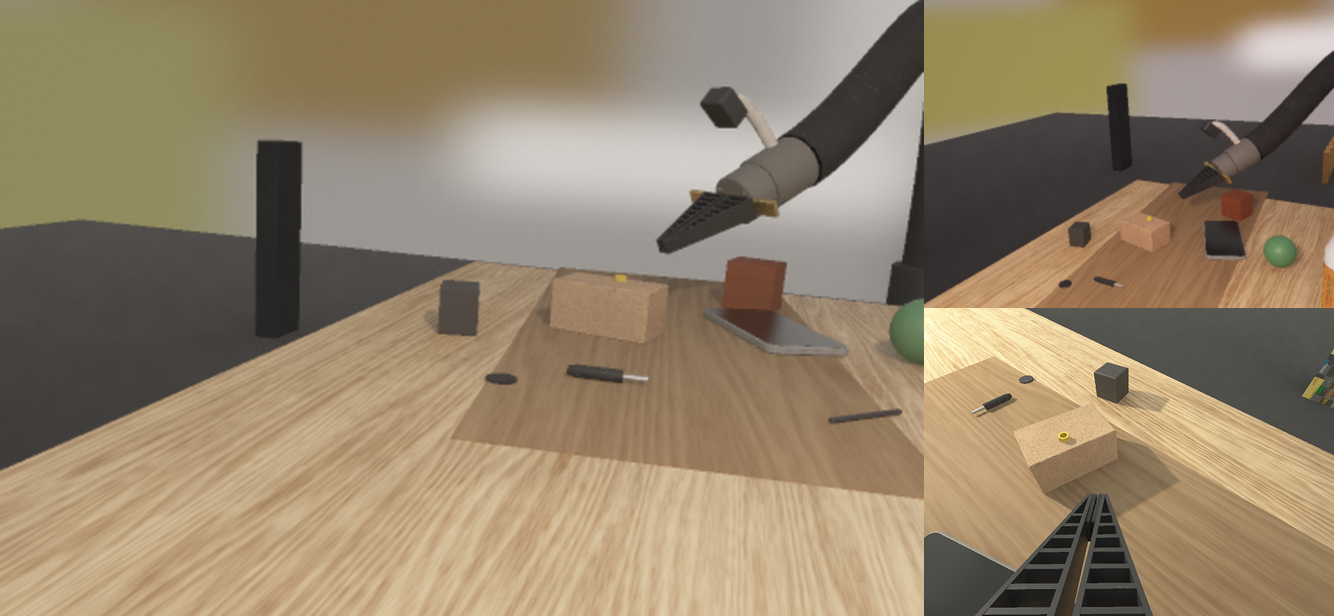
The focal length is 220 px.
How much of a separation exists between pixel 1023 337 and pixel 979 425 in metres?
0.296

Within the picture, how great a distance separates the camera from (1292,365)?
1.713 metres

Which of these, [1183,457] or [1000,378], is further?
[1000,378]

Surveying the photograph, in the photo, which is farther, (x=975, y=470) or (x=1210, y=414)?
(x=1210, y=414)

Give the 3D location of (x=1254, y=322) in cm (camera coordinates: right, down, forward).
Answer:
(129.8, -143.6, 228.9)

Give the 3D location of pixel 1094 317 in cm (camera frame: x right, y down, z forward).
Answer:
(-37.3, -157.2, 241.7)

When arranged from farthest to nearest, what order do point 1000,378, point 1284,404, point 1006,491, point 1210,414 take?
point 1284,404 > point 1000,378 > point 1210,414 > point 1006,491

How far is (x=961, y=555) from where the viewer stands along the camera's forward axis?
185mm

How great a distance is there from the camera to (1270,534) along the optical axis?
0.203 m

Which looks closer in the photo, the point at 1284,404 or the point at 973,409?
the point at 973,409

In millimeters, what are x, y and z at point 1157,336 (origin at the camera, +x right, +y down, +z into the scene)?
(267, -1172, 2078)

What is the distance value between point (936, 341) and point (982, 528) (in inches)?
19.92

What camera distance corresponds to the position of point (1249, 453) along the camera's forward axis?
26.8 centimetres

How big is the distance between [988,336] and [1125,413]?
0.414m

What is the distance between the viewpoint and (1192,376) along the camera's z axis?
1.620 metres

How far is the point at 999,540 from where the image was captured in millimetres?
201

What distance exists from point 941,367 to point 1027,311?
30.7 centimetres

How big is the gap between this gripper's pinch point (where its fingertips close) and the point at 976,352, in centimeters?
47.9

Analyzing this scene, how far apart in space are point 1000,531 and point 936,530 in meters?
0.060

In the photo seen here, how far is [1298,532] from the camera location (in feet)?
0.668

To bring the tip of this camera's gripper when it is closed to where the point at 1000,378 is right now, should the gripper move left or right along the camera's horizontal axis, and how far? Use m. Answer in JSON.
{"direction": "left", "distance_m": 0.198}

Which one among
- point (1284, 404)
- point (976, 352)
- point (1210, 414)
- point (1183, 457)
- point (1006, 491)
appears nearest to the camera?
point (1006, 491)

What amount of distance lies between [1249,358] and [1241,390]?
0.503 meters

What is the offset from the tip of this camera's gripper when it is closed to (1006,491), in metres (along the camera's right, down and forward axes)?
(-0.109, 0.004, 0.087)

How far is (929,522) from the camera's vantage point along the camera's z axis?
21.2 cm

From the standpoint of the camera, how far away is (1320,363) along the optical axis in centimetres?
172.9
